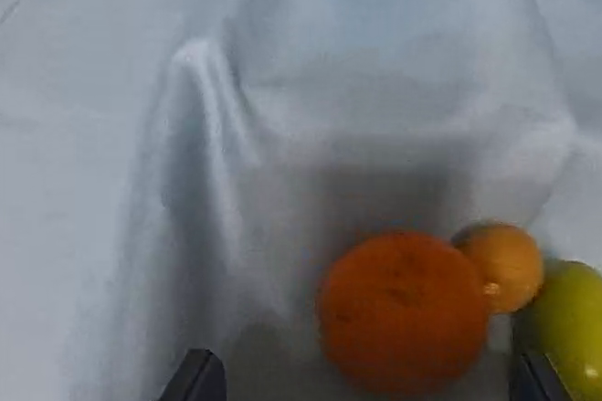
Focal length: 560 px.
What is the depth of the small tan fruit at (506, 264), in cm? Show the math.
True span ~ 2.4 cm
Endpoints: (485, 225), (528, 302)
Apparent span = sqrt((528 - 485)**2 + (302 - 225)**2) = 88 px
Depth = focal length * true span / apparent span = 560 * 2.4 / 88 = 15.3 cm
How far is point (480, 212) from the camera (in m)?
0.155
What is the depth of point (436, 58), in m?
0.172
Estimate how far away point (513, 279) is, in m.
0.145
